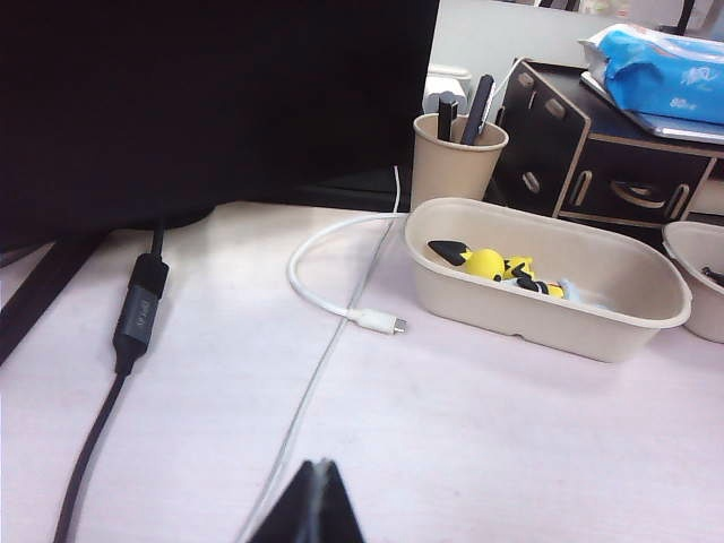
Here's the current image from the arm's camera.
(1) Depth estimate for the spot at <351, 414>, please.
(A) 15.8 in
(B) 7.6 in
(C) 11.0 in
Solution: C
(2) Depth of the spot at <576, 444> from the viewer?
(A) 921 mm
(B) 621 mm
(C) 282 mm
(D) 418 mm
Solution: C
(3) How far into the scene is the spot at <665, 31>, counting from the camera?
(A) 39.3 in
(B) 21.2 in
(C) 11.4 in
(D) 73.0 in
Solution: B
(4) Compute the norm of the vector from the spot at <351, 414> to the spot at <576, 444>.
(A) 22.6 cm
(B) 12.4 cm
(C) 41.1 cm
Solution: B
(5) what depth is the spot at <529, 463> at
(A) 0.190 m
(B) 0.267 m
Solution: B
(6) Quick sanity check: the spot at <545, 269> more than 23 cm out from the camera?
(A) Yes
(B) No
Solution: A
